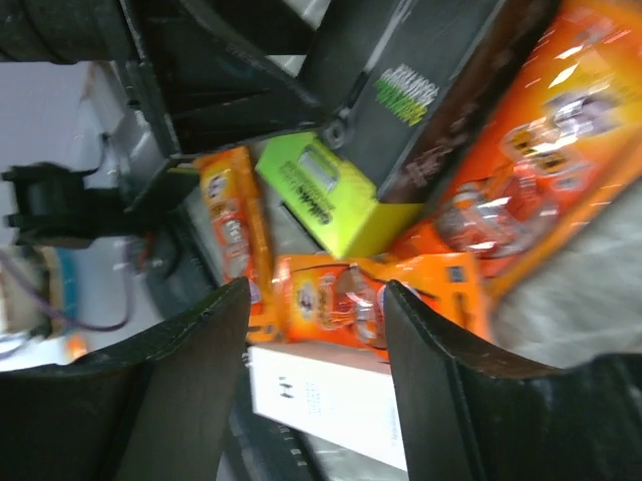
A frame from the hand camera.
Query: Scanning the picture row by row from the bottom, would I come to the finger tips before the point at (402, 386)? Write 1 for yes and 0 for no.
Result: 0
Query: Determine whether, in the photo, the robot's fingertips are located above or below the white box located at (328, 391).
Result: above
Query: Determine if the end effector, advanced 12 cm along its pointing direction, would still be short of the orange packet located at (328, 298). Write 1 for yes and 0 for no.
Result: 0
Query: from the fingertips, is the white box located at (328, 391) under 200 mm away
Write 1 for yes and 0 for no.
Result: 1
